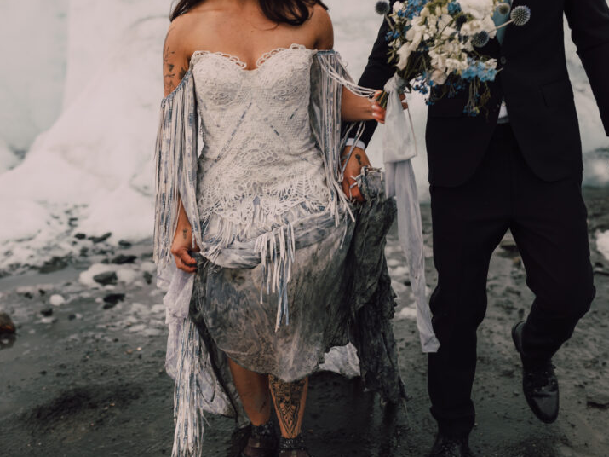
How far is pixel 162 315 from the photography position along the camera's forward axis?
4.33 m

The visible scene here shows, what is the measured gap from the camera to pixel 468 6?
2.05 meters

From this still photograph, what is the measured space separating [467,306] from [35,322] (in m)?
2.91

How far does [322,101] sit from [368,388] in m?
1.30

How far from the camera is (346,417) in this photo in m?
3.18

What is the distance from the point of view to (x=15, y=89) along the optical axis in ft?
27.6

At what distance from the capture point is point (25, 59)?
8.50 meters

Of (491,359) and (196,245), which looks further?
(491,359)

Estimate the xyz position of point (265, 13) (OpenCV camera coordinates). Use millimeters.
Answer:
(-153, -841, 2634)

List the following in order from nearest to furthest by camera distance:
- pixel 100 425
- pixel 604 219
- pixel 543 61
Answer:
pixel 543 61, pixel 100 425, pixel 604 219

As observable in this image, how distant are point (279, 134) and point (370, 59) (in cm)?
55

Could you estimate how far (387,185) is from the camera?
268cm

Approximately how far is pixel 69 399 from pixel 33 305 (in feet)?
4.42

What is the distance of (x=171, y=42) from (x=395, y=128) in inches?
36.8

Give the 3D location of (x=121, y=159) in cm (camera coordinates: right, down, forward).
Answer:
(-189, -71, 690)

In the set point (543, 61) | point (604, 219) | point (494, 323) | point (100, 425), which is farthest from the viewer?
point (604, 219)

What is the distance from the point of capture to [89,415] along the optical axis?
327 cm

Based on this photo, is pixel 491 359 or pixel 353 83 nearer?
pixel 353 83

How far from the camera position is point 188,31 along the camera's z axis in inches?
102

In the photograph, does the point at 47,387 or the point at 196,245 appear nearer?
the point at 196,245

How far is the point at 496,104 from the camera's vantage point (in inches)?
95.6

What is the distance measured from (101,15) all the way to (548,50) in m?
6.65

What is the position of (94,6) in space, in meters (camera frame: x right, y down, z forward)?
(-2.48, -2.62, 7.96)
